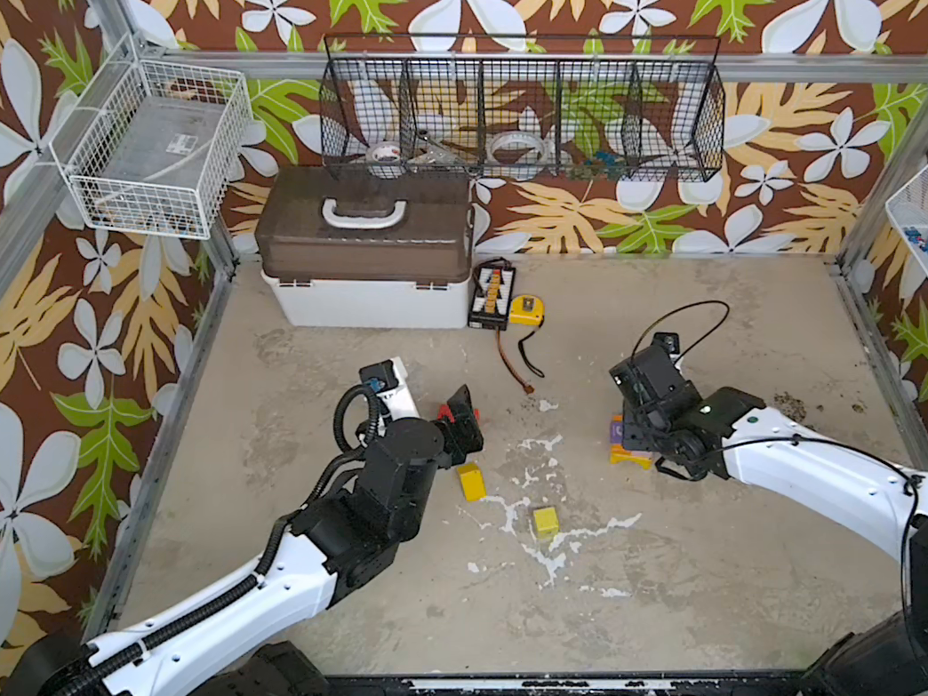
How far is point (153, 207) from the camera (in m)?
0.80
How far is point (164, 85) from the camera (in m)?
0.96
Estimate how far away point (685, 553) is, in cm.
88.3
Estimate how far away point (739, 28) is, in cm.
92.1
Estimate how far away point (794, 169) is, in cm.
112.1
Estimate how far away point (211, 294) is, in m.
1.23
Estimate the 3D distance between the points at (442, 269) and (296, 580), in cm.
56.9
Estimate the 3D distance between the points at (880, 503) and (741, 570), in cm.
42.9
